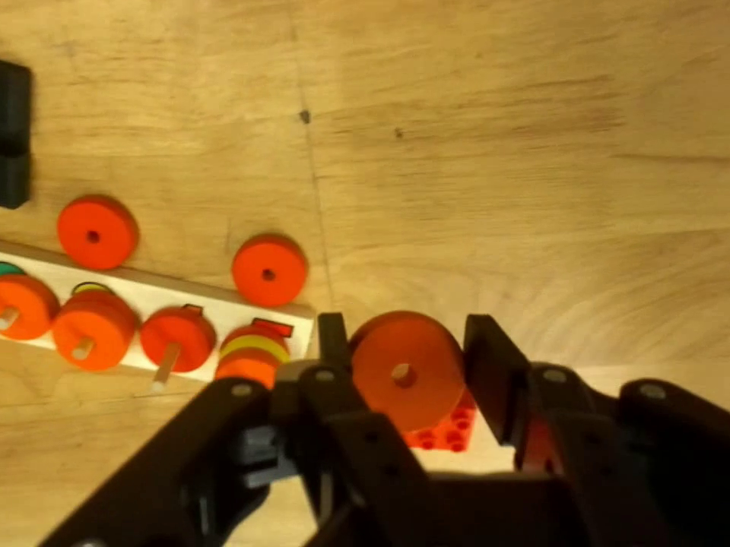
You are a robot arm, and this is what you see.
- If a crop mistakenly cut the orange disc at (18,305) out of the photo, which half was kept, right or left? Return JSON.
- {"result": "right"}
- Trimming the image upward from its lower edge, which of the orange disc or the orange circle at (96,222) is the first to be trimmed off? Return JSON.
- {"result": "the orange disc"}
